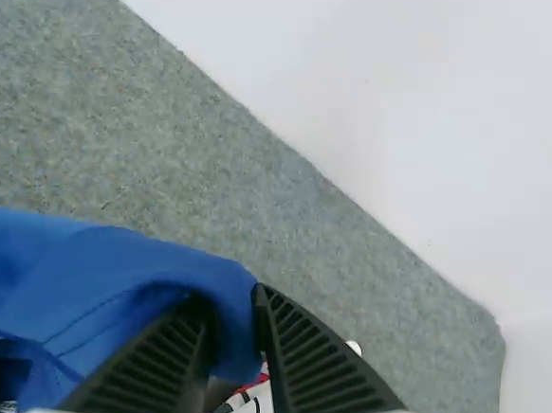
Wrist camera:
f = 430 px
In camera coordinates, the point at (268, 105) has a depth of 51.4 centimeters.
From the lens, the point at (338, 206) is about 54.6 centimeters away.
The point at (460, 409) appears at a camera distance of 51.7 centimeters.
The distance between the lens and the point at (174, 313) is 11.2 centimeters.
